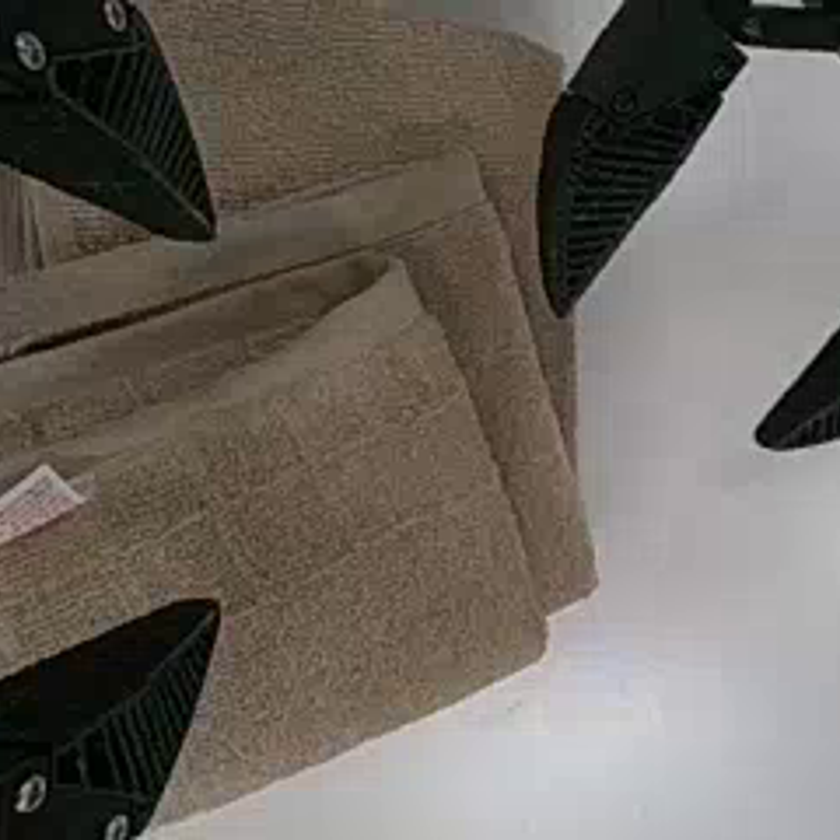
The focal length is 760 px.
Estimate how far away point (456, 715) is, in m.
0.301
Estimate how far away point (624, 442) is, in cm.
32.9
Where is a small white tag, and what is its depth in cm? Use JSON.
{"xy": [43, 498], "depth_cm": 19.0}
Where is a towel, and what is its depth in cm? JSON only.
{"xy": [292, 488], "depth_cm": 22.3}
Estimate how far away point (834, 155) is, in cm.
37.8
